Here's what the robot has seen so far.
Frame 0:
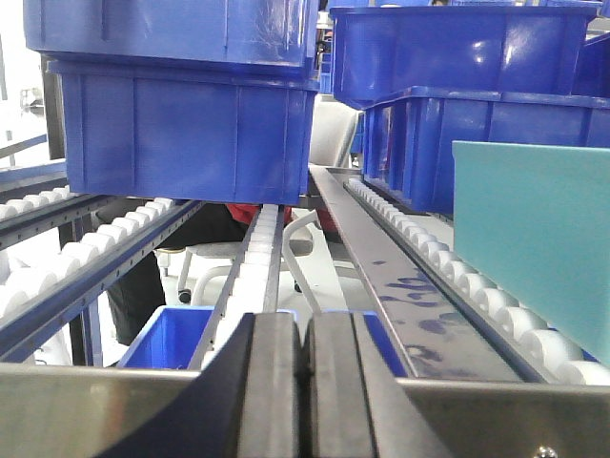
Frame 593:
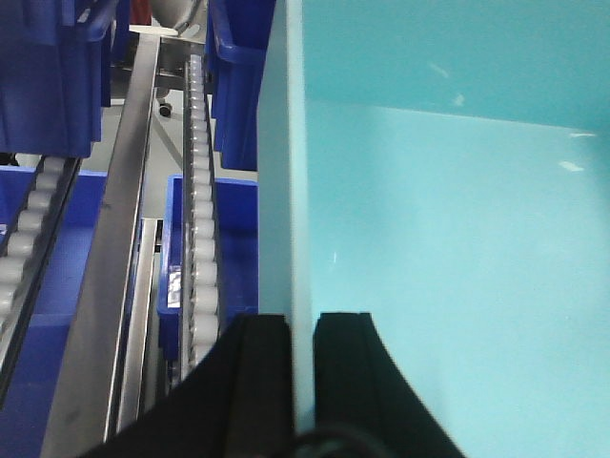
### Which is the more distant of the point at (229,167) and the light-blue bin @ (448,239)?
point at (229,167)

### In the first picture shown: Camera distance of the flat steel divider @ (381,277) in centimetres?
37.3

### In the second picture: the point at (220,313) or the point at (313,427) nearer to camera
point at (313,427)

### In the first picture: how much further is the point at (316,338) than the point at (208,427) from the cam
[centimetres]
3.0

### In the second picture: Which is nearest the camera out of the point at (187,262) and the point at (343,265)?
point at (343,265)

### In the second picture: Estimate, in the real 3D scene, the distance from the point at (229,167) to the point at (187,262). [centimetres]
18.9

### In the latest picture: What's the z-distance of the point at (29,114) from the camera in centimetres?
51.1

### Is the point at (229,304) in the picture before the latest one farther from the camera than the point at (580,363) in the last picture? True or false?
true

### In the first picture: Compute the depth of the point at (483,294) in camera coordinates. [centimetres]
34.7

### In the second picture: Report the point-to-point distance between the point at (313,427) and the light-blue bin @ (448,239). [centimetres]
16.7

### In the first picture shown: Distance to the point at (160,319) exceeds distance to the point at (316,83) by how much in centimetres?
45.7

